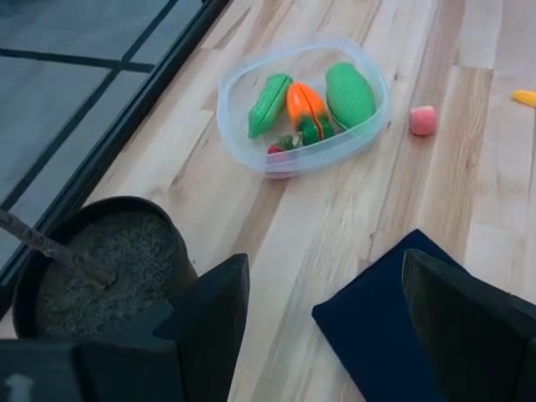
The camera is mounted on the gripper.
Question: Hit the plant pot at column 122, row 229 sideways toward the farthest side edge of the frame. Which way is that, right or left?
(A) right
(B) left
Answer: A

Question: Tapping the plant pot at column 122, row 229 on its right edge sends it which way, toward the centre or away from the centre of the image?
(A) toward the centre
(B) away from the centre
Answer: B

